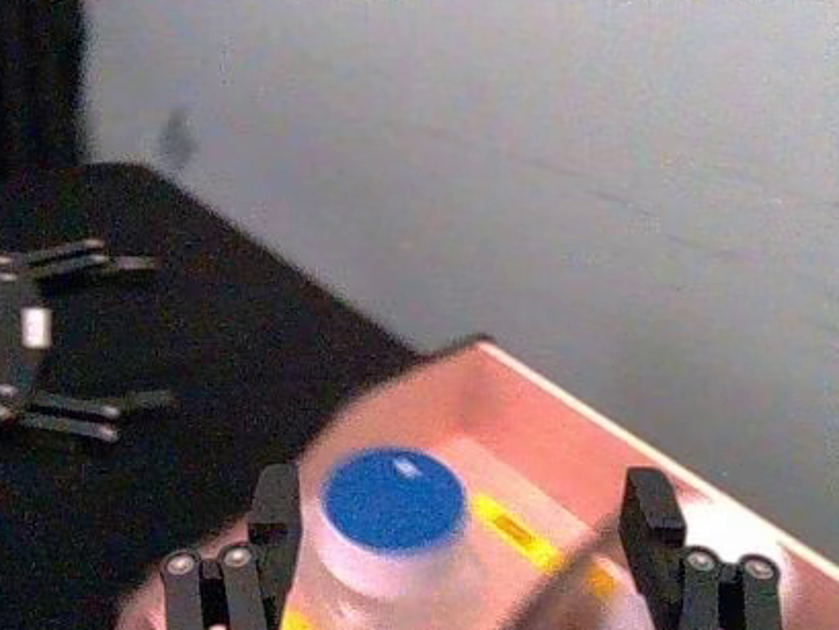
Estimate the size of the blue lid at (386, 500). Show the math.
Actual size ≈ 4.9 cm
Opposite edges: (323, 500), (464, 500)
Size in the image = 464 - 323 = 141 px
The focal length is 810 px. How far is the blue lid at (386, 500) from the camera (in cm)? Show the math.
Distance = focal length × actual size / size in the image = 810 × 4.9 / 141 = 28.1 cm
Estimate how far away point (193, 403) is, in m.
0.530
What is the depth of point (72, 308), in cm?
61.1
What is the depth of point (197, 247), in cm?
71.8
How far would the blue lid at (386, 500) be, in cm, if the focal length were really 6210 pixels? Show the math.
Distance = focal length × actual size / size in the image = 6210 × 4.9 / 141 = 215.8 cm
